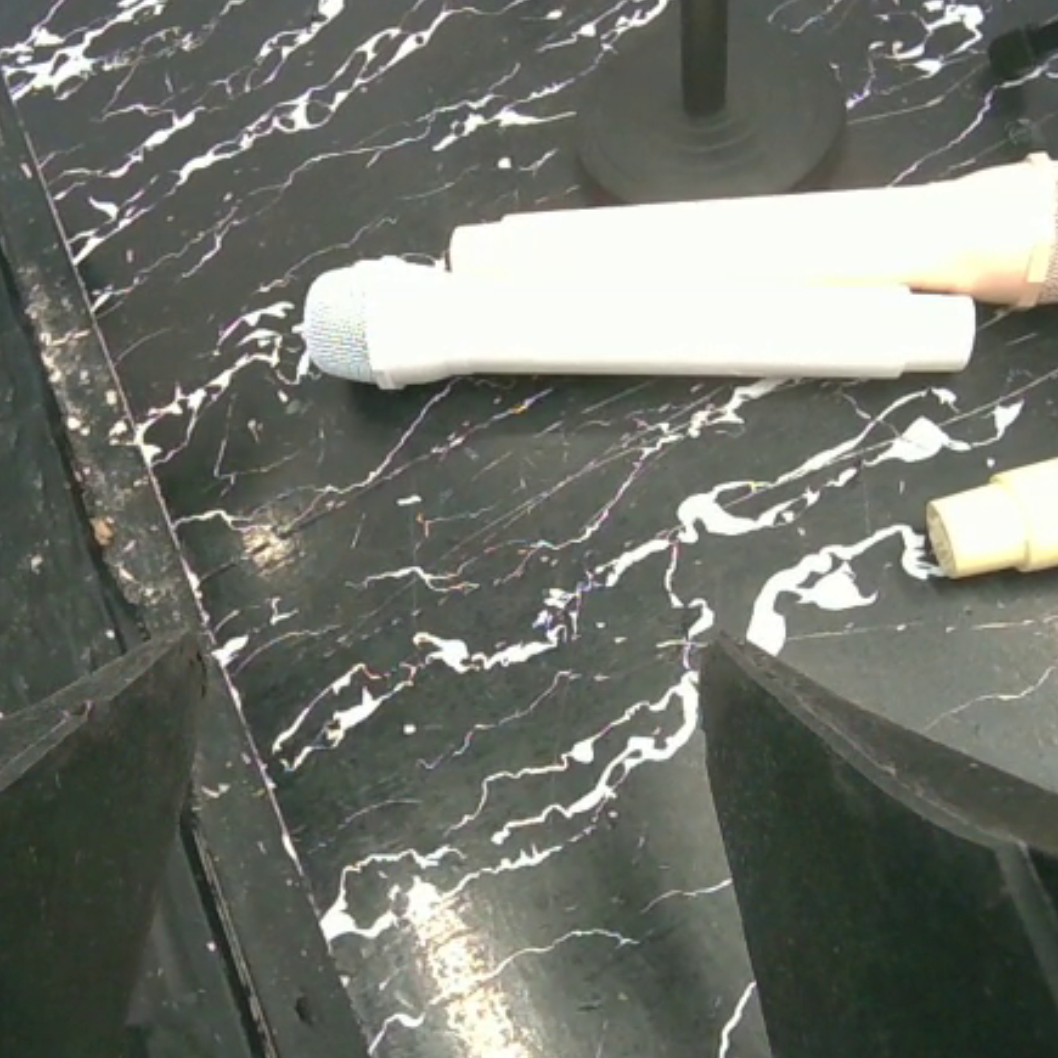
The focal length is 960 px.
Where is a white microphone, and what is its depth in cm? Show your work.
Location: (392, 324)
Opposite edges: (305, 323), (974, 323)
Apparent size = 974 - 305 = 669 px
Actual size ≈ 23.1 cm
Depth = focal length · actual size / apparent size = 960 · 23.1 / 669 = 33.1 cm
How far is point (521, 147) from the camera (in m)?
0.418
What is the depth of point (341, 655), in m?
0.344
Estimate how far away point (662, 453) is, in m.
0.345
